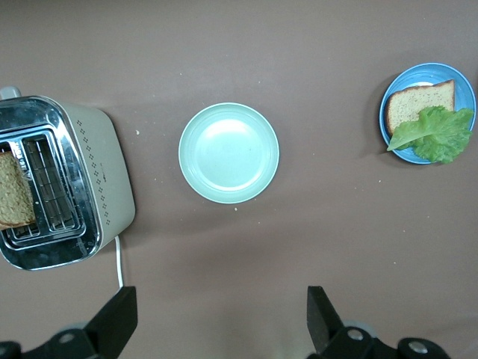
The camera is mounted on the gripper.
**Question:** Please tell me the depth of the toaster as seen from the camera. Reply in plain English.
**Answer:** Along the camera's viewing axis, the toaster is 40.3 cm out.

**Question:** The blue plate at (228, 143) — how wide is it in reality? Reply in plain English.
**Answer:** Measured across, the blue plate at (228, 143) comes to 19.8 cm.

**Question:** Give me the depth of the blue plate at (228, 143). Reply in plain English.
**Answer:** The range from the camera to the blue plate at (228, 143) is 58.6 cm.

